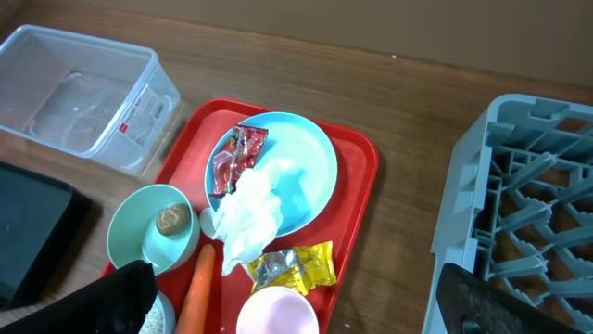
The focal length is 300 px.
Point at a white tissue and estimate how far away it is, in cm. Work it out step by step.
Position in the image: (247, 216)
Opposite edges: (222, 273), (276, 158)
Apparent size = sqrt((276 - 222)^2 + (273 - 158)^2) = 127 px
Actual size: about 16.1 cm
Distance = focal length * actual size / apparent size = 300 * 16.1 / 127 = 38.0 cm
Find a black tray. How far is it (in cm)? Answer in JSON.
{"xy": [44, 208], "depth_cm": 47.6}
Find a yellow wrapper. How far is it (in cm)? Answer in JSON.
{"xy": [313, 255], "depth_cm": 32.4}
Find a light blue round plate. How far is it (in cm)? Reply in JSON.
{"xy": [297, 142], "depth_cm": 43.6}
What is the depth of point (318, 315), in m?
0.345
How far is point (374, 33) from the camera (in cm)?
45.8
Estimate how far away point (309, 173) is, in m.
0.414
